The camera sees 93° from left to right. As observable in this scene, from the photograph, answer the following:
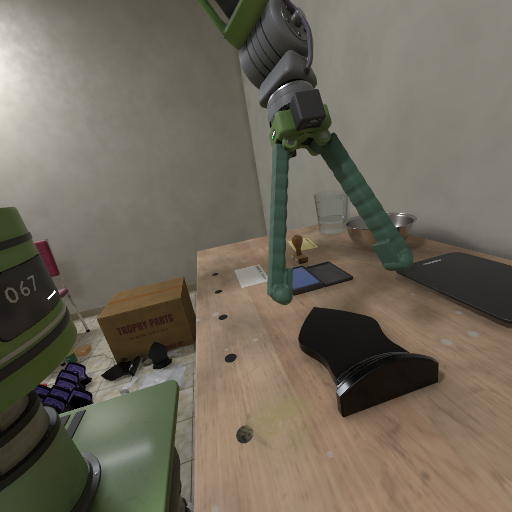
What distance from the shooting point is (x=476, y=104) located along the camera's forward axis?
0.506 metres

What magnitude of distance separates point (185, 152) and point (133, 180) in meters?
0.545

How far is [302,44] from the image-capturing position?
11.65 inches

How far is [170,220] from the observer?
2.390 metres

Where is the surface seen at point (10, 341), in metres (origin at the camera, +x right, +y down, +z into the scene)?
(-0.342, 0.119, 0.334)

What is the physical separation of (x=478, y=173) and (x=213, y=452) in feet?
2.360

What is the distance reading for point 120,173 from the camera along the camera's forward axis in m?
2.178

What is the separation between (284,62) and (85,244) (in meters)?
2.592

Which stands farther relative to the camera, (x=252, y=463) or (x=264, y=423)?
(x=264, y=423)

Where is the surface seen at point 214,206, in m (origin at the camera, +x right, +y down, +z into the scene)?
(-0.423, -0.504, 2.447)

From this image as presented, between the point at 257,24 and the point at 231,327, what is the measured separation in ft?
1.465

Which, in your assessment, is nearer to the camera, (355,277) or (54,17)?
(355,277)

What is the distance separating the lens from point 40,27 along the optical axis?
1792mm

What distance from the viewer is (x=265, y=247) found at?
86.8 centimetres

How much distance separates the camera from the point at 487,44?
0.466 metres

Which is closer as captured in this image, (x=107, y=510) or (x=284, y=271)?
(x=284, y=271)

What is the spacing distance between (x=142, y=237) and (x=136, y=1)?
1878mm

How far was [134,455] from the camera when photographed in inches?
22.70

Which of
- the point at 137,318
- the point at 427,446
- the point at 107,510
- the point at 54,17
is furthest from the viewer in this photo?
the point at 54,17

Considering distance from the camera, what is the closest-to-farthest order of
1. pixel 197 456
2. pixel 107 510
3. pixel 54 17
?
pixel 197 456, pixel 107 510, pixel 54 17

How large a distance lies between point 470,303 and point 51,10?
2994 millimetres

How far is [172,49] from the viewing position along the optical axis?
2005 millimetres

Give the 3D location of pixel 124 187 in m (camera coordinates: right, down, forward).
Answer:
(-1.214, -0.632, 2.217)
